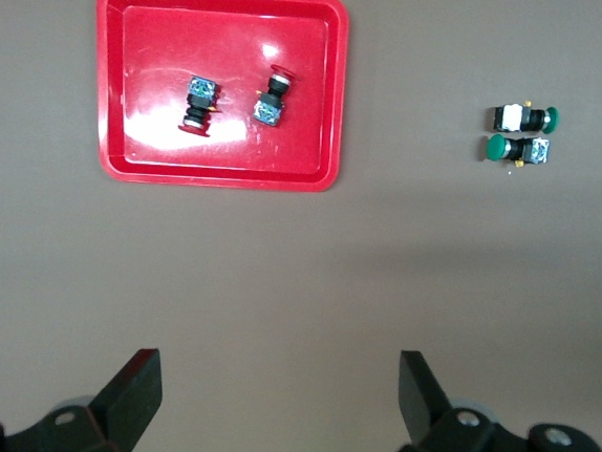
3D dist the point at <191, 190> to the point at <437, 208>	37.1 cm
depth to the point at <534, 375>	66.6 cm
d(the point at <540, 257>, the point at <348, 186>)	32.6 cm
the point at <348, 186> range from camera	60.6 cm
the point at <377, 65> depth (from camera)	57.6 cm
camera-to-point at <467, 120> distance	59.2 cm
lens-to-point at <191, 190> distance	60.2 cm
